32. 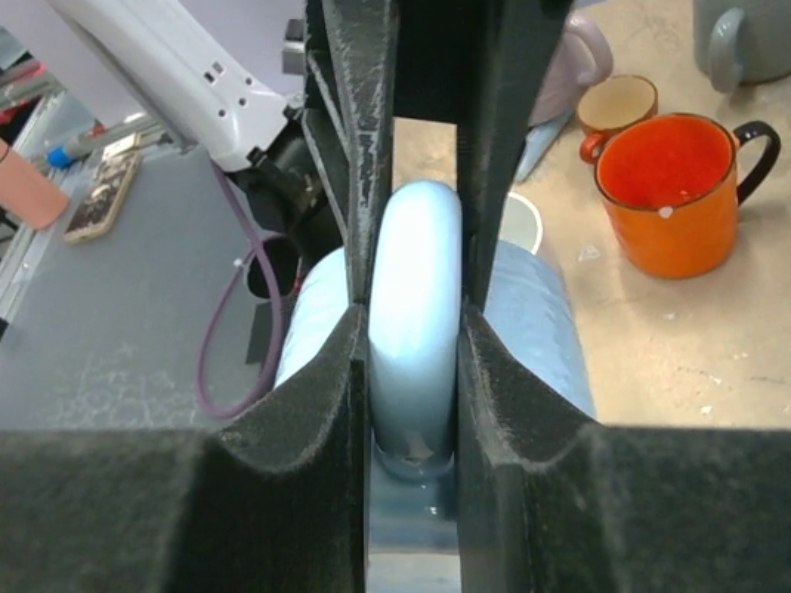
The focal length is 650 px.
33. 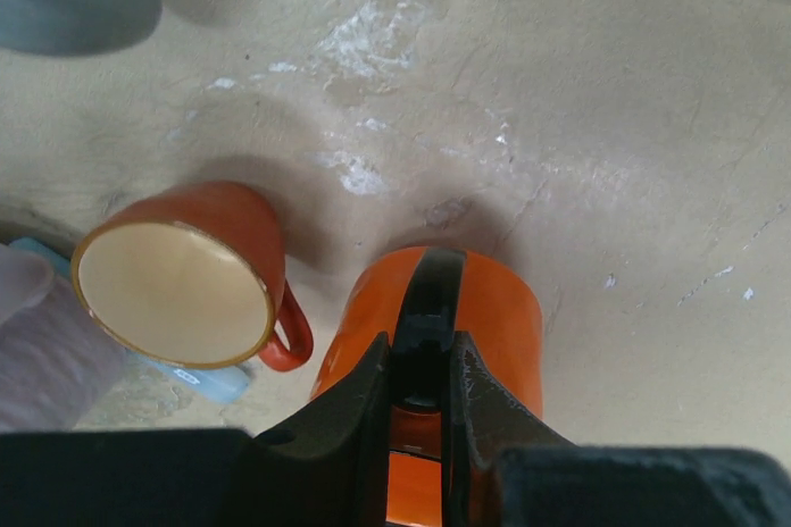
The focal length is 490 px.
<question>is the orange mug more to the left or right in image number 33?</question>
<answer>left</answer>
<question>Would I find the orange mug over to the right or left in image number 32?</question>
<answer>right</answer>
